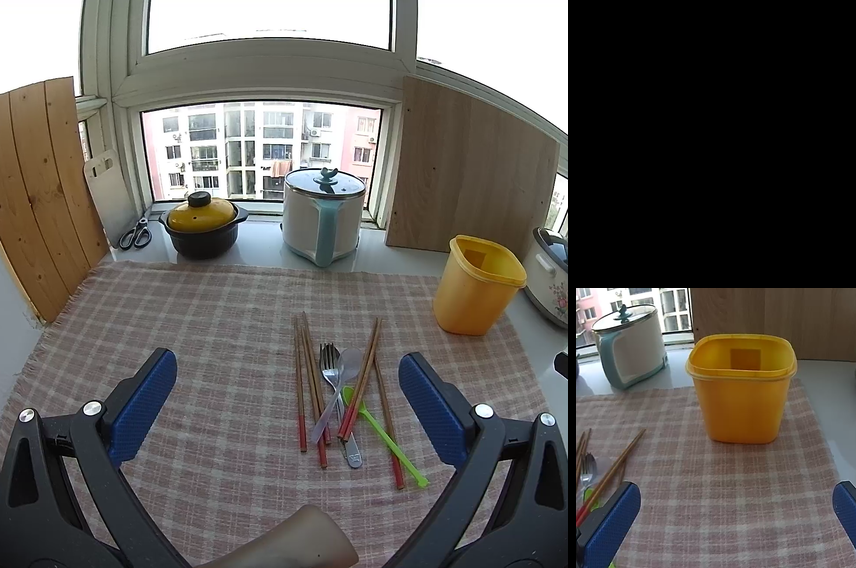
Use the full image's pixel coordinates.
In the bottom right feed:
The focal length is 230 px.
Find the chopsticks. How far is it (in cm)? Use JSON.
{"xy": [607, 478], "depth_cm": 30.7}
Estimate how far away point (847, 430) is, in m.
0.388
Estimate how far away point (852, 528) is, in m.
0.084
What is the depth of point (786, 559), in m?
0.232
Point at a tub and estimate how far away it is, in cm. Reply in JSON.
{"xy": [742, 396], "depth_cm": 29.1}
